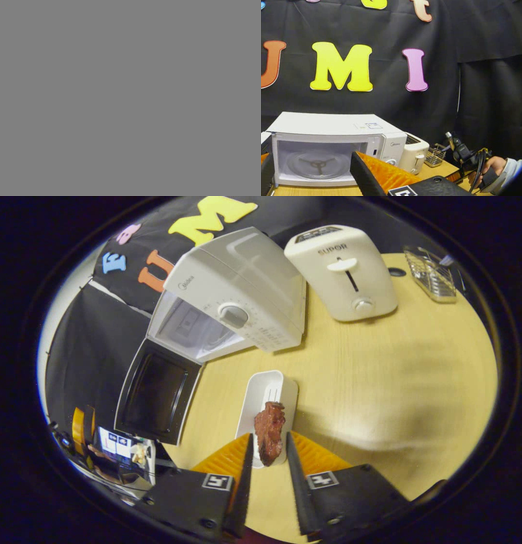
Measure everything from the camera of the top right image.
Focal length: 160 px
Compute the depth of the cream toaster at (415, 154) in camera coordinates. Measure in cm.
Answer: 54 cm.
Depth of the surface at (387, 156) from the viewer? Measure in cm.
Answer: 42 cm.
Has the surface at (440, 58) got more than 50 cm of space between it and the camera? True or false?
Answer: True.
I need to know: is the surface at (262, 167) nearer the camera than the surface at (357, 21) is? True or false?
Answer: True.
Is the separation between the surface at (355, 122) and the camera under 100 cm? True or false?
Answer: True.
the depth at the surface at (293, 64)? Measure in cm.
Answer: 65 cm.
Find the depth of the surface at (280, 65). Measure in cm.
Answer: 62 cm.
